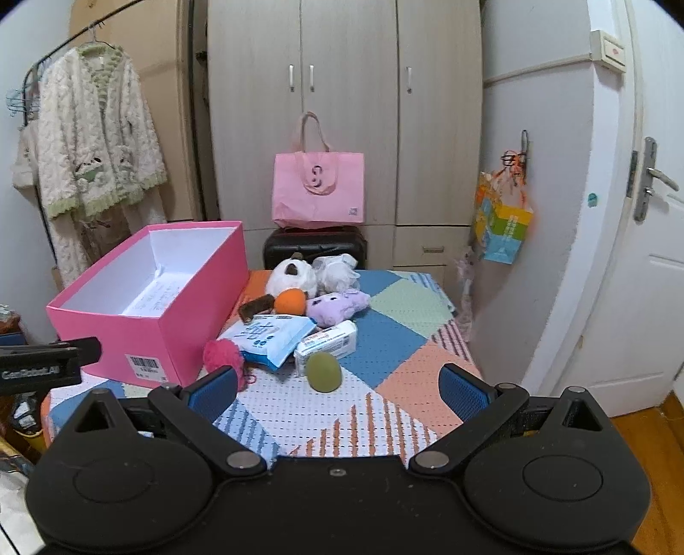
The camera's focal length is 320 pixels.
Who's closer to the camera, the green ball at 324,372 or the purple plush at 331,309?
The green ball, by the look of it.
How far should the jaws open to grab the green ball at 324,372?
It measures about 3.9 cm.
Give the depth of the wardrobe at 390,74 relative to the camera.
The depth is 95.0 cm.
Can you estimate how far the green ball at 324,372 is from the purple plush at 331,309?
roughly 9.6 cm
